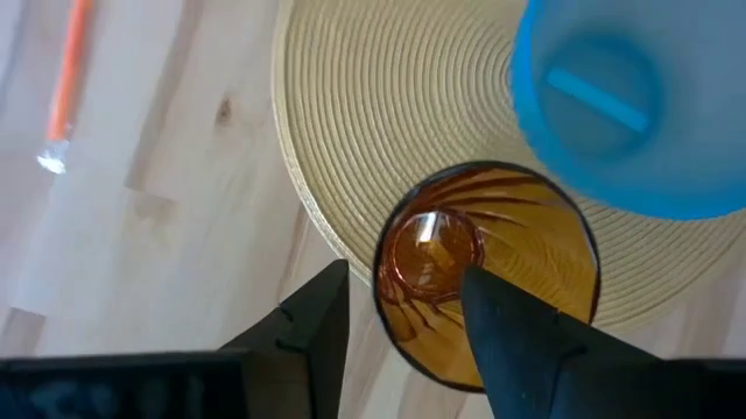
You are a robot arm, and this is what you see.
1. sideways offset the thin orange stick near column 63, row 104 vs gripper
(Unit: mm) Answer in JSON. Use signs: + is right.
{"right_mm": -217}
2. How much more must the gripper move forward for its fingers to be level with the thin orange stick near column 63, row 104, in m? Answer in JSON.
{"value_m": 0.158}
